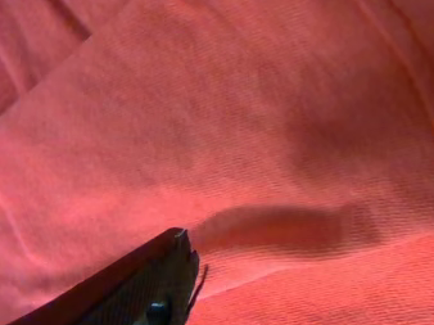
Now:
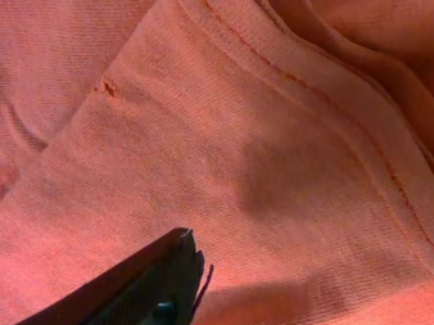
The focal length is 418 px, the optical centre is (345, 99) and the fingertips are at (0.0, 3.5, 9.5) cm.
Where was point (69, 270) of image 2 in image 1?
[95, 169]
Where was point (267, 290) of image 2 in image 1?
[299, 214]
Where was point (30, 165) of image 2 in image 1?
[68, 55]
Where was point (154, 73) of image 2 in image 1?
out of view
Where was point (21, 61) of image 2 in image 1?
out of view
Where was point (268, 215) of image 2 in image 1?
[313, 140]
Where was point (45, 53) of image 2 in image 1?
out of view
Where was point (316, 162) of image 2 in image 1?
[375, 93]
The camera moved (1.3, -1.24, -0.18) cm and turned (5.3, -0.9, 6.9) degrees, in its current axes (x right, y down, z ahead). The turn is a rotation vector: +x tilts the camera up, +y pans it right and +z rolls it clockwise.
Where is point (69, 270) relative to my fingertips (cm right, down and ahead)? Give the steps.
Same point in image 1: (95, 169)
Lens distortion: small
Corrected for the turn = (95, 169) rotated by (-5.3, 0.9, -6.9) degrees = (111, 238)
Parallax in x = 111 - 69 = 42 px
Pixels from centre = 111 - 345 = -234 px
Depth = (focal length * move right - pixels from centre * move ahead) / parallax = (418 * 1.3 - (-234) * (-0.18)) / 42 = (543.4 - 42.12) / 42 = 501.28 / 42 = 11.9 cm
Right of the camera = (x - centre x) * depth / focal length = (69 - 345) * 11.9 / 418 = -7.9 cm
Down from the camera = (y - centre y) * depth / focal length = (270 - 99) * 11.9 / 418 = 4.9 cm
Offset = (right, down, depth) - fingertips = (-7.9, 4.9, 11.9) - (0.0, 3.5, 9.5) = (-7.9, 1.4, 2.4) cm
Would closing now pinch that exact spot? no
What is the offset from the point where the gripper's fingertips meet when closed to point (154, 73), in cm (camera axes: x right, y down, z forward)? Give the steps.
Same point in image 1: out of view, so can't triangulate
Depth ~ 10.1 cm
Right of the camera = (x - centre x) * depth / focal length = (154 - 345) * 10.1 / 418 = -4.6 cm
Down from the camera = (y - centre y) * depth / focal length = (73 - 99) * 10.1 / 418 = -0.6 cm
Offset = (right, down, depth) - fingertips = (-4.6, -0.6, 10.1) - (0.0, 3.5, 9.5) = (-4.6, -4.1, 0.6) cm
Would closing now pinch that exact spot? no
